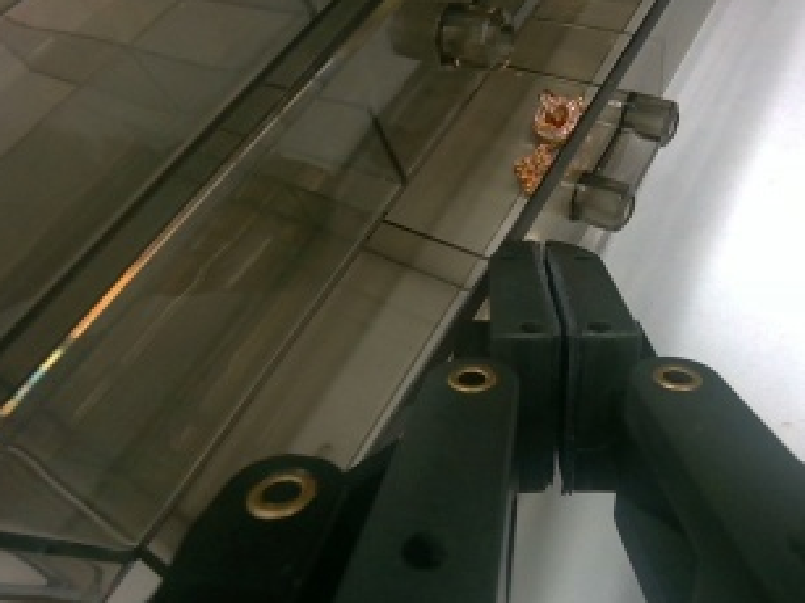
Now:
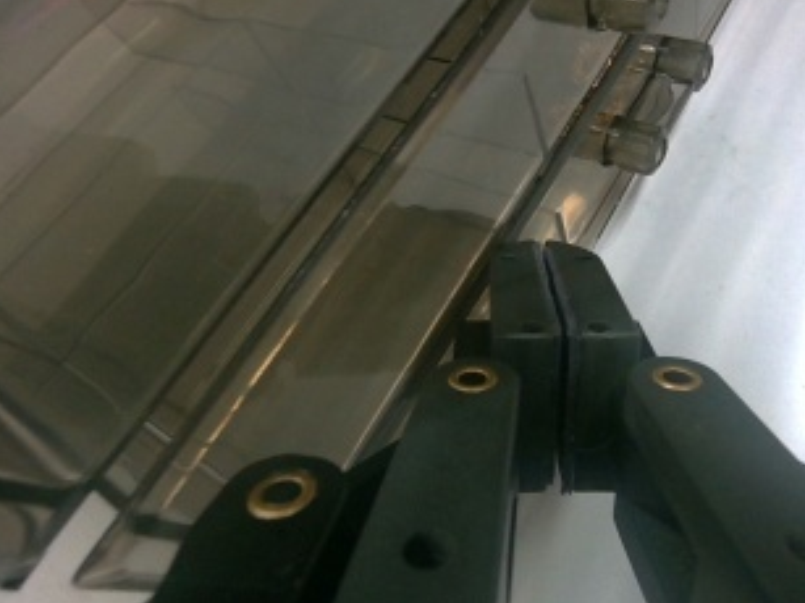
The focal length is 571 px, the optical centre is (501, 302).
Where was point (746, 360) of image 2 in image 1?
hidden
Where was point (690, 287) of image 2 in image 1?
hidden
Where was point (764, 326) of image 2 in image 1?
hidden
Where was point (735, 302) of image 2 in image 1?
hidden
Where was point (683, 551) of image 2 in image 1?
on the gripper
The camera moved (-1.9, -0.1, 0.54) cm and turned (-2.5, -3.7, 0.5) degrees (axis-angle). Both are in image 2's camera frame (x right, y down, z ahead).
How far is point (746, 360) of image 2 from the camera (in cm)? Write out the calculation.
Same point in image 1: hidden, so can't triangulate
Estimated depth ~ 11.4 cm
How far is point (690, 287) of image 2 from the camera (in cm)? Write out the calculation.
Same point in image 1: hidden, so can't triangulate
Estimated depth ~ 12.4 cm
